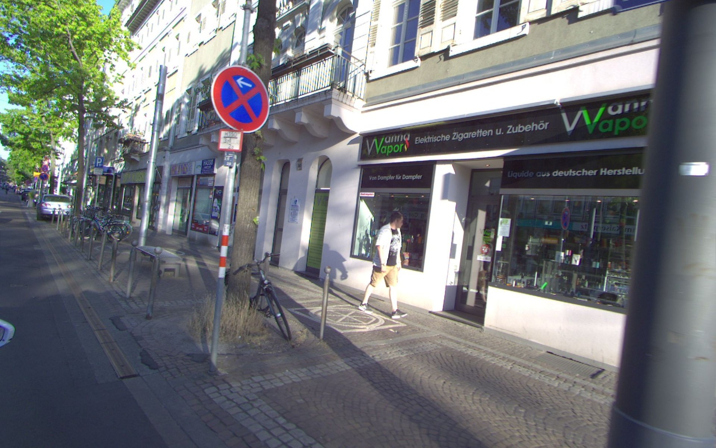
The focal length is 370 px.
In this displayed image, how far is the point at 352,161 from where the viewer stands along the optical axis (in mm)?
9360

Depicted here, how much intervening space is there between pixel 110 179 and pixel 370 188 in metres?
34.7

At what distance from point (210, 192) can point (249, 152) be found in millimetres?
12346

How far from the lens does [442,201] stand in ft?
24.0

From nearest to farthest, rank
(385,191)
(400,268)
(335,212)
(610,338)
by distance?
(610,338) → (400,268) → (385,191) → (335,212)

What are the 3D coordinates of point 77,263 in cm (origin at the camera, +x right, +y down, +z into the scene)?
(-676, 68, 881)

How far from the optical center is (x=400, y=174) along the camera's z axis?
8.12 meters

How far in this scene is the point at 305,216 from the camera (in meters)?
10.7

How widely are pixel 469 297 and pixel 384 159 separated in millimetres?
3558

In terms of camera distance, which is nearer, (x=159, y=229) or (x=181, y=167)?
(x=181, y=167)

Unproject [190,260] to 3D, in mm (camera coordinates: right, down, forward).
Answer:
(-5129, 781, 11148)

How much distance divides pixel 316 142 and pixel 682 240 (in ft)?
31.9

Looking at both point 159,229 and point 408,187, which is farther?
point 159,229

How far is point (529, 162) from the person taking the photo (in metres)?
6.08

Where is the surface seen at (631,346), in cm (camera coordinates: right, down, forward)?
(365, 146, 495)

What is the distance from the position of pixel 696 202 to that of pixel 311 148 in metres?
9.82

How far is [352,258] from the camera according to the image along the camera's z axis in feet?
29.9

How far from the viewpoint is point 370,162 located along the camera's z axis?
29.1 ft

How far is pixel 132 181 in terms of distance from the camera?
25.3 m

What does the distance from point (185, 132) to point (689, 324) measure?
21339 millimetres

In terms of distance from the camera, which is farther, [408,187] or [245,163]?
[408,187]

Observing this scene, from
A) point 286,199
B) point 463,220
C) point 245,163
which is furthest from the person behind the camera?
point 286,199

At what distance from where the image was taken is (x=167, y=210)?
2032 cm
